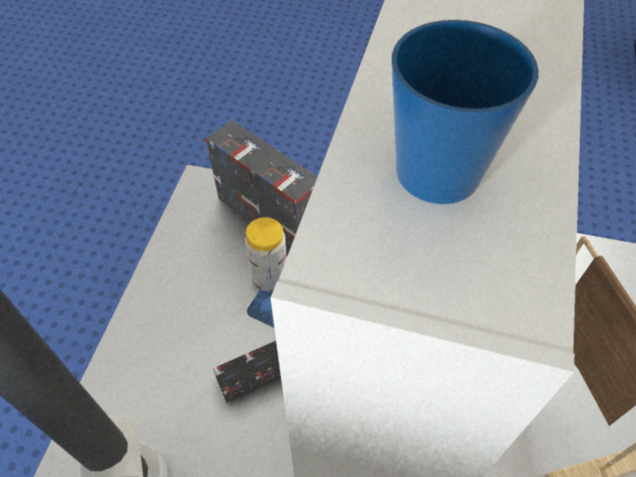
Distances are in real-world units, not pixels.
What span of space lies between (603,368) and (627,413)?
0.19 meters

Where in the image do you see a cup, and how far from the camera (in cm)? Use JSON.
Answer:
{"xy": [460, 78], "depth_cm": 38.6}

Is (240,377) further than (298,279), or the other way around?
(240,377)

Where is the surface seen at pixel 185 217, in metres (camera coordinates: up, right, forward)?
(0.039, -0.245, 1.096)

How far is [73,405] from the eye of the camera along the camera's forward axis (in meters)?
0.56

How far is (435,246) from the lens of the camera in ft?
1.23

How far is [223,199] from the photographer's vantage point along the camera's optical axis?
43.45 inches

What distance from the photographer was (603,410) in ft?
2.50

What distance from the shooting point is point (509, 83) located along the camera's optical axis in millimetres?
362

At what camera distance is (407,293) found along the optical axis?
353 mm

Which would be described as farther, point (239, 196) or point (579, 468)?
point (239, 196)

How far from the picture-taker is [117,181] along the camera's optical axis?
221.4 centimetres

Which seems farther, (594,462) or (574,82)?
(594,462)

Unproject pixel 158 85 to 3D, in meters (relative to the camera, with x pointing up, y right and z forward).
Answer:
(0.658, -0.683, 2.539)

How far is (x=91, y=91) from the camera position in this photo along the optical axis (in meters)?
2.52

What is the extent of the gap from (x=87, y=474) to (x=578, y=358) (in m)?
0.64

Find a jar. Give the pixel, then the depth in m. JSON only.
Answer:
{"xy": [265, 252], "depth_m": 0.907}

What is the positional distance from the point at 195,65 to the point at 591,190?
5.666ft

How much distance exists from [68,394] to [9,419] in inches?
53.51

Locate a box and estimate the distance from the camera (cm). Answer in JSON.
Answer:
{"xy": [259, 179], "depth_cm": 94.8}
